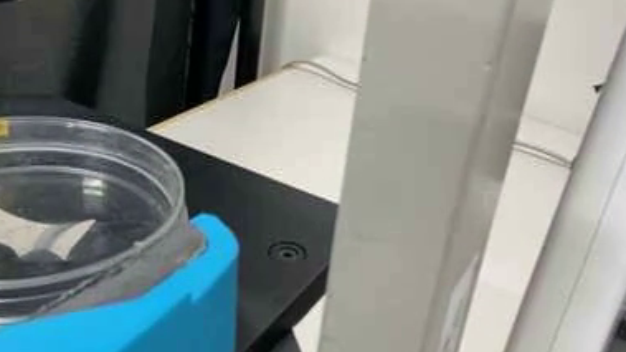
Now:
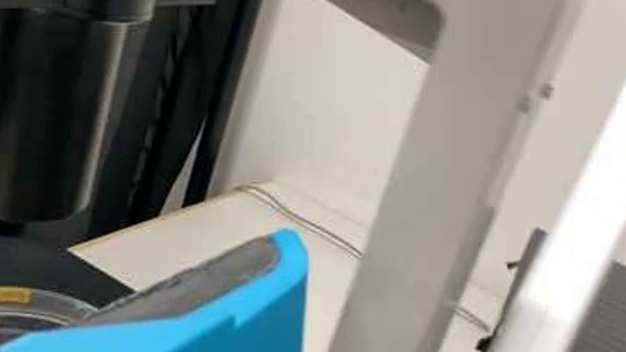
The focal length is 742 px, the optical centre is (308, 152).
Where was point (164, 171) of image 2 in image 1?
[211, 62]
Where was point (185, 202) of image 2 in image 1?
[237, 89]
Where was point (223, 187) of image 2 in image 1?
[274, 68]
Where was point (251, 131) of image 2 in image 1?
[294, 2]
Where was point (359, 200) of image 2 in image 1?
hidden
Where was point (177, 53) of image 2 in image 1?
out of view
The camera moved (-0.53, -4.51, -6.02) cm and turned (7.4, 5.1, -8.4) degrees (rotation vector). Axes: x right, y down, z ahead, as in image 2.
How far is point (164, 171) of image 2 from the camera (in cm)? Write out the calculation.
Same point in image 1: (211, 62)
Lens distortion: small
With the camera's turn undone = (211, 62) rotated by (-7.4, -5.1, 8.4) degrees = (151, 139)
Disparity in y = 139 - 171 = -32 px
Pixels from centre = 139 - 152 = -13 px
Depth = (focal length · move down - pixels from centre · move ahead) / disparity = (742 · (-4.51) - (-13) · (-6.02)) / (-32) = (-3346.42 - 78.26) / (-32) = -3424.68 / (-32) = 107.0 cm
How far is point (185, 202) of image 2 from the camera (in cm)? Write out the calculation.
Same point in image 1: (237, 89)
Lens distortion: small
With the camera's turn undone = (237, 89) rotated by (-7.4, -5.1, 8.4) degrees = (173, 170)
Disparity in y = 170 - 202 = -32 px
Pixels from centre = 170 - 152 = 18 px
Depth = (focal length · move down - pixels from centre · move ahead) / disparity = (742 · (-4.51) - 18 · (-6.02)) / (-32) = (-3346.42 - (-108.36)) / (-32) = -3238.06 / (-32) = 101.2 cm
